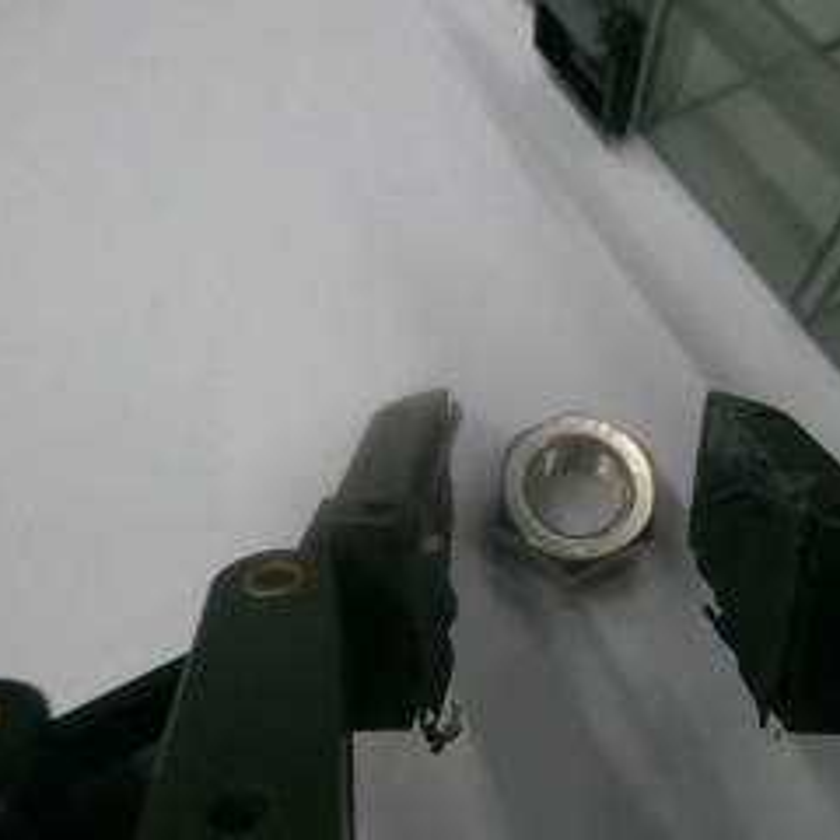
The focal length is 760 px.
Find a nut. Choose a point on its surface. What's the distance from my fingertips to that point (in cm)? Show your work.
Where the fingertips would meet: at (559, 463), depth ≈ 11.2 cm
Nut: at (575, 498), depth ≈ 11.3 cm
Ahead = object depth - fingertip depth = 11.3 - 11.2 = 0.1 cm
Right of the fingertips ≈ 0.2 cm
Down from the fingertips ≈ 0.5 cm
Total distance = √(ahead² + right² + down²) = √(0.1² + 0.2² + 0.5²) = 0.5 cm
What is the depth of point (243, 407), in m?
0.120
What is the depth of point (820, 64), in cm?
9.4
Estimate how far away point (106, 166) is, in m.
0.141
